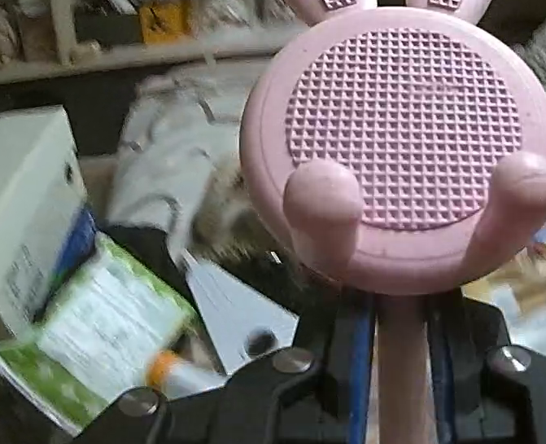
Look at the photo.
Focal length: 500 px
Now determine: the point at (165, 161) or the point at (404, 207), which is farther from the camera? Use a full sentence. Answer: Between the point at (404, 207) and the point at (165, 161), the one that lies farther from the camera is the point at (165, 161).
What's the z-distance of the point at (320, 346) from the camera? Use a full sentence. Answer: Looking through the camera, the point at (320, 346) is about 3.7 inches away.
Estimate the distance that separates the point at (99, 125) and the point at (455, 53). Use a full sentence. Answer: The vector from the point at (99, 125) to the point at (455, 53) has a length of 47.1 inches.
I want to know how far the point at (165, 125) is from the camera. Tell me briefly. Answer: The camera depth at the point at (165, 125) is 31.9 inches.
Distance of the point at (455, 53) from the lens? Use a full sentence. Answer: The point at (455, 53) appears at a camera distance of 4.3 inches.
